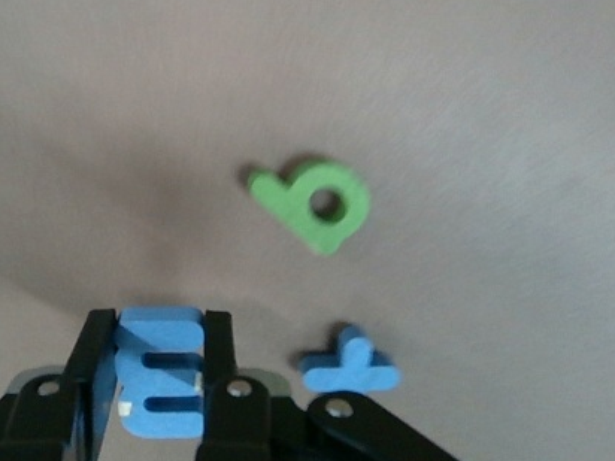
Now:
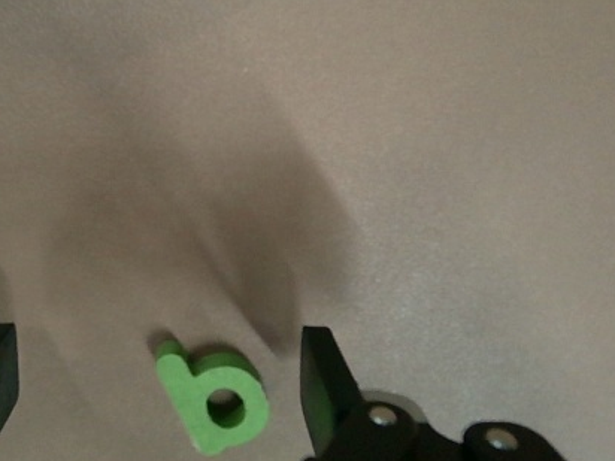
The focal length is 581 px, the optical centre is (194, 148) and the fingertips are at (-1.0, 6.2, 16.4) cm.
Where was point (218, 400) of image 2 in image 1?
[319, 204]
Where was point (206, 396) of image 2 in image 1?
[306, 201]
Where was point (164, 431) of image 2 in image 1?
[282, 247]
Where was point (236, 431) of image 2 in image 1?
[346, 222]
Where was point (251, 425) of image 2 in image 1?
[357, 211]
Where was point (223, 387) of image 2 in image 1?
[318, 187]
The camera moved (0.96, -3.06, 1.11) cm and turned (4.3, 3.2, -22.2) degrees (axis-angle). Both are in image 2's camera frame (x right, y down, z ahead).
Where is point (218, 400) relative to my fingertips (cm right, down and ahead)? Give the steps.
In image 1: (319, 204)
Lens distortion: small
With the camera's turn undone = (319, 204) rotated by (-4.3, -3.2, 22.2) degrees = (249, 284)
Disparity in y = 284 - 400 = -116 px
Pixels from centre = 284 - 148 = 136 px
Depth = (focal length · move down - pixels from centre · move ahead) / disparity = (581 · (-3.06) - 136 · 1.11) / (-116) = (-1777.86 - 150.96) / (-116) = -1928.82 / (-116) = 16.6 cm
Right of the camera = (x - centre x) · depth / focal length = (218 - 194) · 16.6 / 581 = 0.7 cm
Down from the camera = (y - centre y) · depth / focal length = (400 - 148) · 16.6 / 581 = 7.2 cm
Offset = (right, down, depth) - fingertips = (0.7, 7.2, 16.6) - (-1.0, 6.2, 16.4) = (1.7, 1.0, 0.2) cm
Between the fingers? maybe
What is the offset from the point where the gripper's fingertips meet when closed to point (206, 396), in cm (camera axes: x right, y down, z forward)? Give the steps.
In image 1: (306, 201)
Lens distortion: small
With the camera's turn undone = (306, 201) rotated by (-4.3, -3.2, 22.2) degrees = (238, 276)
Disparity in y = 276 - 396 = -120 px
Pixels from centre = 276 - 148 = 128 px
Depth = (focal length · move down - pixels from centre · move ahead) / disparity = (581 · (-3.06) - 128 · 1.11) / (-120) = (-1777.86 - 142.08) / (-120) = -1919.94 / (-120) = 16.0 cm
Right of the camera = (x - centre x) · depth / focal length = (206 - 194) · 16.0 / 581 = 0.3 cm
Down from the camera = (y - centre y) · depth / focal length = (396 - 148) · 16.0 / 581 = 6.8 cm
Offset = (right, down, depth) - fingertips = (0.3, 6.8, 16.0) - (-1.0, 6.2, 16.4) = (1.3, 0.6, -0.4) cm
Between the fingers? yes
